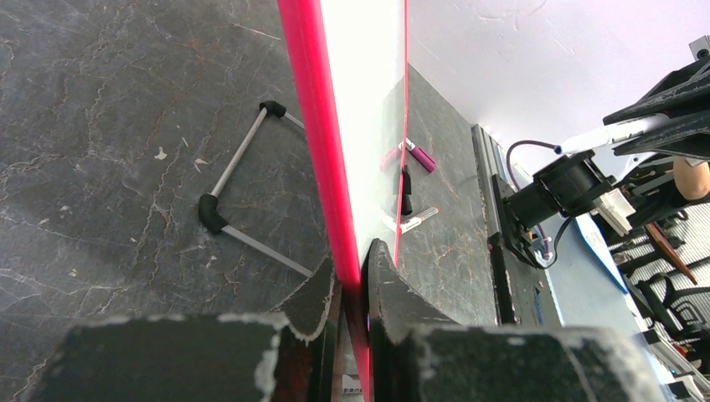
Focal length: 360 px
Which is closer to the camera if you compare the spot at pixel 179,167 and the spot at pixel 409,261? The spot at pixel 179,167.
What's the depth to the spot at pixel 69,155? 7.5 inches.
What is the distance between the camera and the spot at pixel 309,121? 2.8 inches.
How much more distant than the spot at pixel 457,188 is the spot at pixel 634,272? 118.7 inches.
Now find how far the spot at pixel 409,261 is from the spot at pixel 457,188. 8.8 inches.
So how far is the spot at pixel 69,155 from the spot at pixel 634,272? 175.9 inches.
